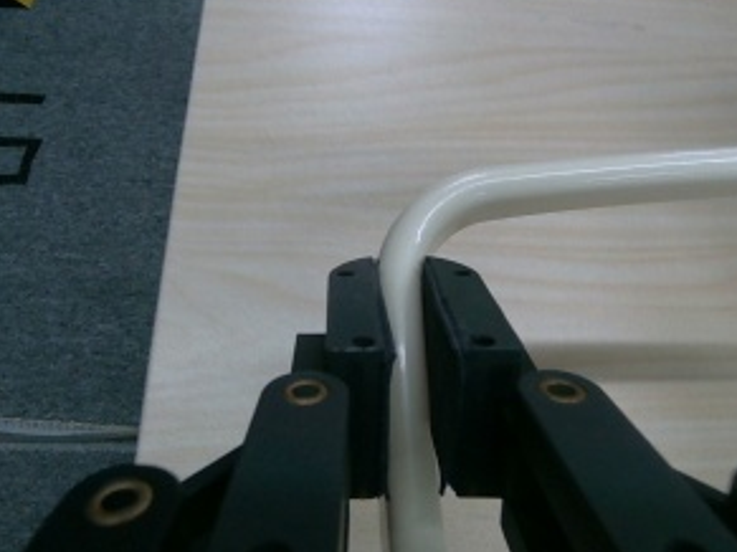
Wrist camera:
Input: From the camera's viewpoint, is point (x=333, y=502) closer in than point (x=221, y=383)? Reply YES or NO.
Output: YES
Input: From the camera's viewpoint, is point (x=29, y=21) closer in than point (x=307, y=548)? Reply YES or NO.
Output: NO
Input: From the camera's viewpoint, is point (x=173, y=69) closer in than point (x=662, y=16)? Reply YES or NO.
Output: NO
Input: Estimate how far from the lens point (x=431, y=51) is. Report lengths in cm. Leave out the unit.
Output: 24.0
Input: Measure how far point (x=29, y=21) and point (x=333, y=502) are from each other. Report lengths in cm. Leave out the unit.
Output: 131.2
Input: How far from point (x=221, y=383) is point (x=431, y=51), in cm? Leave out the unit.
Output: 16.6
